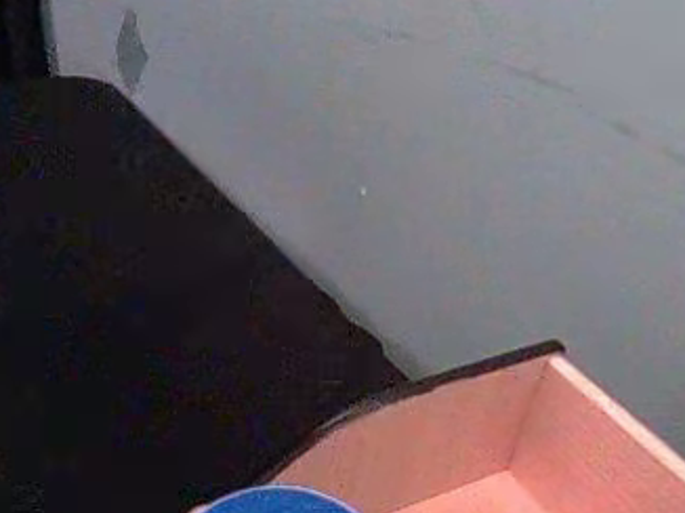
Query: Less than 80 centimeters between the lens and the point at (314, 219)?
Result: yes
Query: Is the point at (677, 501) farther from the camera than the point at (146, 354), or is it the other way around?
Result: the point at (146, 354)
Query: What distance is the point at (385, 444) from the camera at?
Result: approximately 25.4 centimeters
